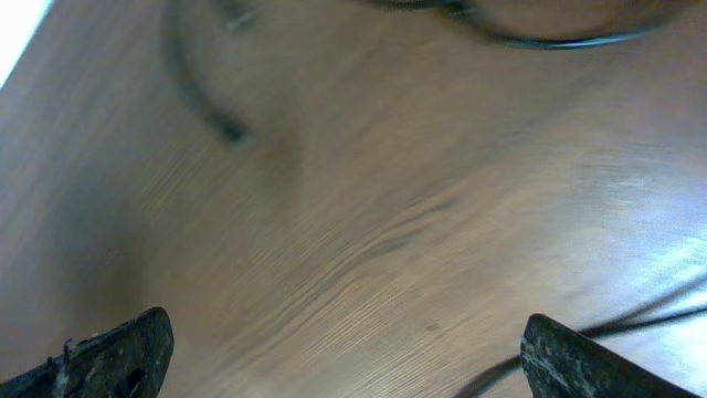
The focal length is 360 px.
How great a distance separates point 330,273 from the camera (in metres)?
0.304

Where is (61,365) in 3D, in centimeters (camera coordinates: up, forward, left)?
(-2.9, 6.3, 5.1)

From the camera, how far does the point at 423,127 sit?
272 millimetres

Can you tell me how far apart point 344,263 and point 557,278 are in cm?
15.9

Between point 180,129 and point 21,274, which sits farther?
point 21,274

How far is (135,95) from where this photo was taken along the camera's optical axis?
0.352 metres

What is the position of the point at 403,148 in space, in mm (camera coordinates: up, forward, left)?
(38, 278, -41)

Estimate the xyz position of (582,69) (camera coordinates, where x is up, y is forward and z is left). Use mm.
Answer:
(87, 239, -156)

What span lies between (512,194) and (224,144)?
245mm

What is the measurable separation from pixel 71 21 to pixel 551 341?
0.493m

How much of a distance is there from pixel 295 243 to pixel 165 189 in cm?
14.7

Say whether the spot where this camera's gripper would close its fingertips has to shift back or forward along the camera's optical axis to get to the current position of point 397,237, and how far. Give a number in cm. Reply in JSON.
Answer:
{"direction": "forward", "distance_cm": 19.0}

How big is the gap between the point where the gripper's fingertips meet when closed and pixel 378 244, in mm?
197

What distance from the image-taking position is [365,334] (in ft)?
0.982

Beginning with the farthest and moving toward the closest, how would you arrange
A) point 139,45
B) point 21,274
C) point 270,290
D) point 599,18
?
point 21,274
point 139,45
point 270,290
point 599,18

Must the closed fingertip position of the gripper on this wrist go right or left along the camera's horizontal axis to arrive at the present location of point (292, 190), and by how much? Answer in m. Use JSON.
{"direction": "left", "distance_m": 0.050}

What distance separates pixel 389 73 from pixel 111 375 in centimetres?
25.6

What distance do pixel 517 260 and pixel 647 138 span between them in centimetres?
11.4

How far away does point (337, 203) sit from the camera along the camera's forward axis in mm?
298

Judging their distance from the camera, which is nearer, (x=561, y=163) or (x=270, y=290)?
(x=561, y=163)

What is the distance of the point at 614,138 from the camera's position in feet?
0.774

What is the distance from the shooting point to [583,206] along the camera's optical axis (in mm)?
245

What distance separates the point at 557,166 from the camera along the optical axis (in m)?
0.248

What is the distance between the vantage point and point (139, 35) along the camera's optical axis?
0.345 m

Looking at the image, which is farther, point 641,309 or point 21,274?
point 21,274

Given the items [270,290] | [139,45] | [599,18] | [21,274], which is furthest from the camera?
[21,274]

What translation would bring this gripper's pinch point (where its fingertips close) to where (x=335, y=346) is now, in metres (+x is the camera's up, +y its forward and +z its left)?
(-0.093, 0.213, 0.013)
